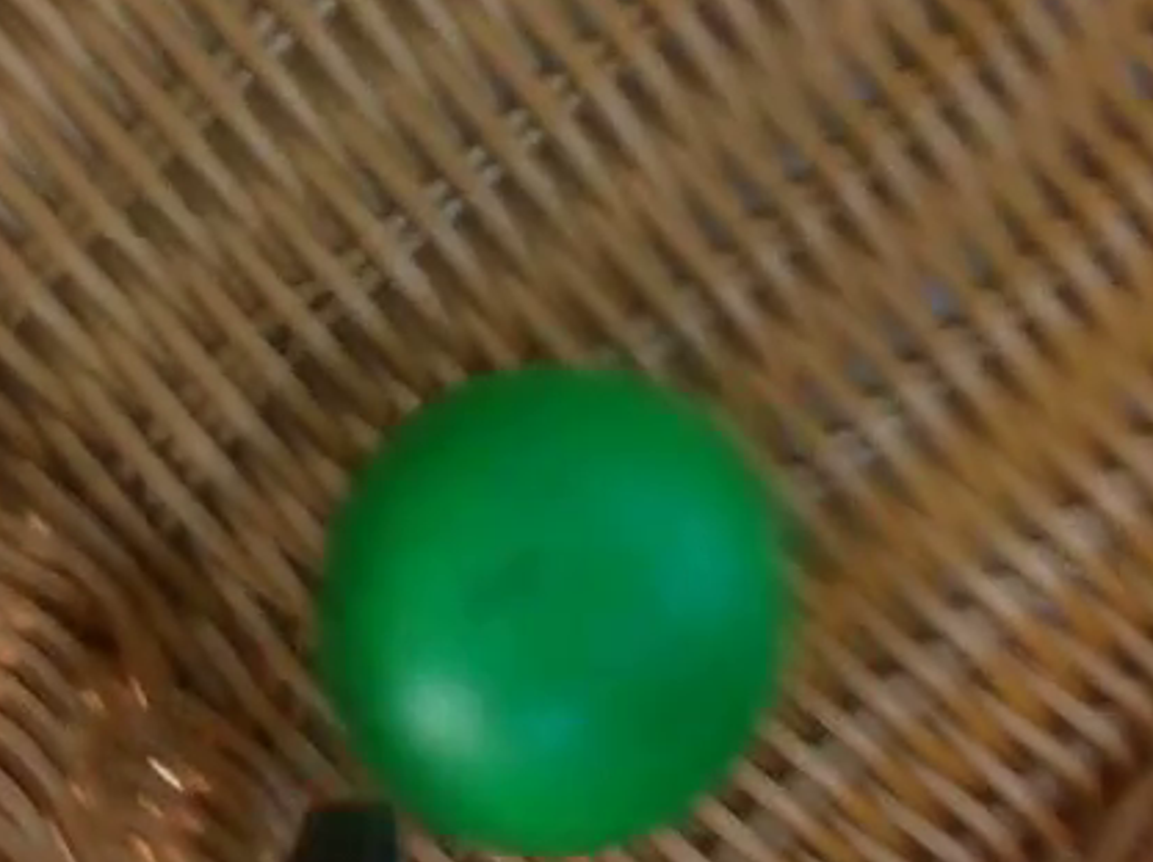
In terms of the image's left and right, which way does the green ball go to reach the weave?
left
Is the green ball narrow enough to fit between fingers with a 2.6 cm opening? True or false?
False
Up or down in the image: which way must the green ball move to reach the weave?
up
